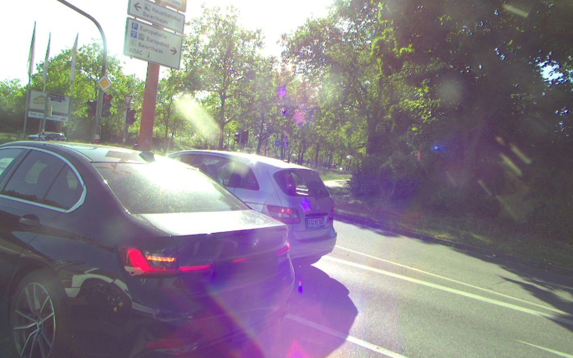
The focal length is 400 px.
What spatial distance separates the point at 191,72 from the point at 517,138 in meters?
25.5

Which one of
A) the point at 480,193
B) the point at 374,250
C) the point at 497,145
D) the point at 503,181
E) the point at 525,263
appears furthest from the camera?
the point at 497,145

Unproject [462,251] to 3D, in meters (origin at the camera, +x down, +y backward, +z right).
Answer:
(1.78, -10.34, 4.54)

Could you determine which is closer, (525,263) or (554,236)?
(525,263)

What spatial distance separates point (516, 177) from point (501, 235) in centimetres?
266

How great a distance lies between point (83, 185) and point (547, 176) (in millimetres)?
13960

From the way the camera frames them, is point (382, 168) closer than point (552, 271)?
No

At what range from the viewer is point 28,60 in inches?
1285

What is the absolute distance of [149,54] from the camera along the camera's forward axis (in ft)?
42.2

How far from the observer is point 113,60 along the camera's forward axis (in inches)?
1543

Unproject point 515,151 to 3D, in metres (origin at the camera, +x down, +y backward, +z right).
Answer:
(-1.11, -16.30, 9.37)

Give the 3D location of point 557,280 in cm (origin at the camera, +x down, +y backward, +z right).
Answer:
(198, -813, 548)

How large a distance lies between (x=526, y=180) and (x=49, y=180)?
13848 mm

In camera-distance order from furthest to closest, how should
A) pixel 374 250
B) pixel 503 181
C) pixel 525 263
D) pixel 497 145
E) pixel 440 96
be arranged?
pixel 497 145 → pixel 503 181 → pixel 440 96 → pixel 525 263 → pixel 374 250

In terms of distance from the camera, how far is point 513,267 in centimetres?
905

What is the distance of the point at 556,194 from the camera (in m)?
12.3

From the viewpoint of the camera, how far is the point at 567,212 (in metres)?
11.5

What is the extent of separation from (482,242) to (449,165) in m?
6.98

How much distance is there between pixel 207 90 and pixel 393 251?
2761 centimetres

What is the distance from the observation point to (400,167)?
52.0 feet

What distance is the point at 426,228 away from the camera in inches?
479

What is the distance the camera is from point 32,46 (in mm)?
32844
